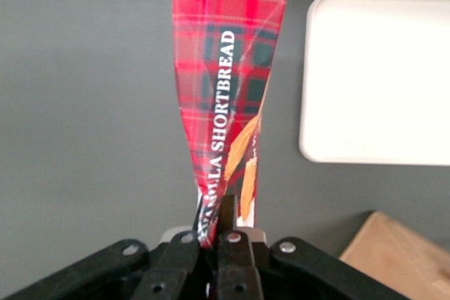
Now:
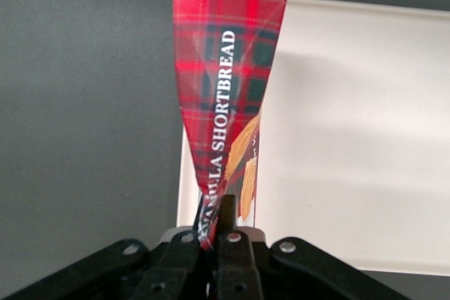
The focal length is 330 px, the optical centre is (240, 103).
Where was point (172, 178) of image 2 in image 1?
[296, 114]
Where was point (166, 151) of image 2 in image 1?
[292, 97]
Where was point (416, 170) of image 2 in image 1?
out of view
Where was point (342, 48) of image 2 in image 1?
[406, 23]
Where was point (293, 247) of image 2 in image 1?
on the gripper
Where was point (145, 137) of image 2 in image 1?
[279, 89]
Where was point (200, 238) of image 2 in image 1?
on the gripper
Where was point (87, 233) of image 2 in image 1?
hidden
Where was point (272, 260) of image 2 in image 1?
on the gripper
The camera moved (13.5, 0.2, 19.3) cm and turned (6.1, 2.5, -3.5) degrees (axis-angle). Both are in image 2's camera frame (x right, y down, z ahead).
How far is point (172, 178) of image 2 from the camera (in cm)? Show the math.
In image 1: (296, 114)
Lens distortion: small
Without the rotation = (296, 114) rotated by (-6.1, -2.5, 3.5) degrees = (280, 152)
Disparity in x = 280 − 172 = 108 px
Pixels from centre = 280 − 240 = 40 px
Depth = (focal length × move right − pixels from centre × move ahead) ÷ disparity = (330 × 13.5 − 40 × 19.3) ÷ 108 = (4455 − 772) ÷ 108 = 3683 ÷ 108 = 34.1 cm
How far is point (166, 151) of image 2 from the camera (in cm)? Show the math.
In image 1: (292, 97)
Lens distortion: small
Without the rotation = (292, 97) rotated by (-6.1, -2.5, 3.5) degrees = (277, 135)
Disparity in x = 277 − 166 = 111 px
Pixels from centre = 277 − 240 = 37 px
Depth = (focal length × move right − pixels from centre × move ahead) ÷ disparity = (330 × 13.5 − 37 × 19.3) ÷ 111 = (4455 − 714.1) ÷ 111 = 3740.9 ÷ 111 = 33.7 cm
